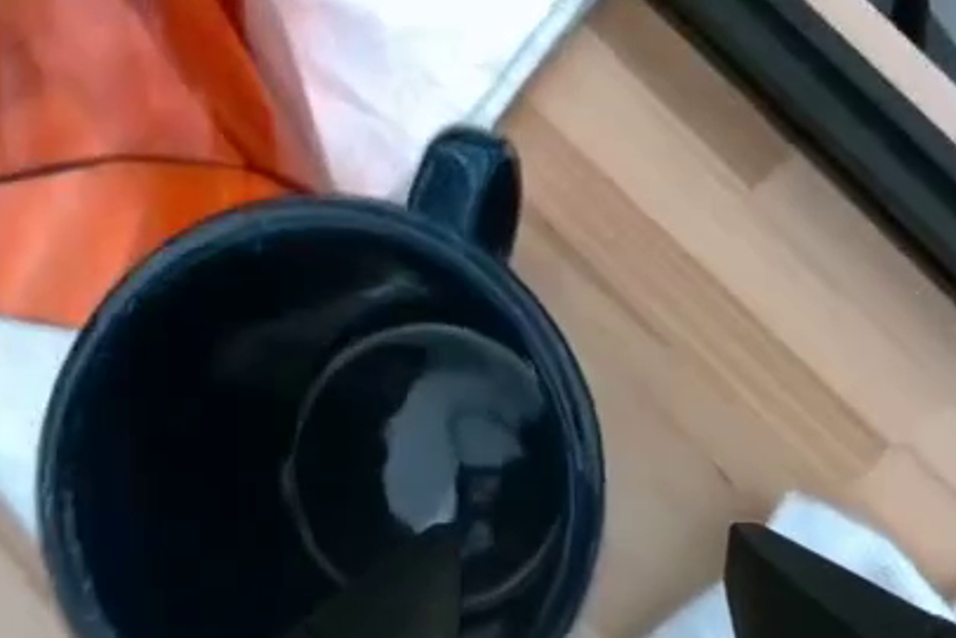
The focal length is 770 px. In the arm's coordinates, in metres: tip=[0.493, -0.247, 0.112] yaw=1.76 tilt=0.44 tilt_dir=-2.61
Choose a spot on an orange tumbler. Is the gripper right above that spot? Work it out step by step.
Orange tumbler: at (118, 123)
Spot straight below the gripper: (632, 509)
Gap right in the picture ≈ -0.093 m
Gap up in the picture ≈ 0.077 m
Picture right, in the arm's axes = (cos(yaw), sin(yaw)) = (cos(1.76), sin(1.76)) = (-0.188, 0.982)
Picture up, in the arm's axes = (-sin(yaw), cos(yaw)) = (-0.982, -0.188)
Move = gap right × picture right + gap up × picture up = -0.093 × (-0.188, 0.982) + 0.077 × (-0.982, -0.188) = (-0.058, -0.106) m
Target = tip + move = (0.493, -0.247) + (-0.058, -0.106) = (0.435, -0.353) m
Length of the move = √((-0.058)² + (-0.106)²) = 0.121 m
Lined up (within 0.02 m)? 0.121 ≥ 0.02, so no
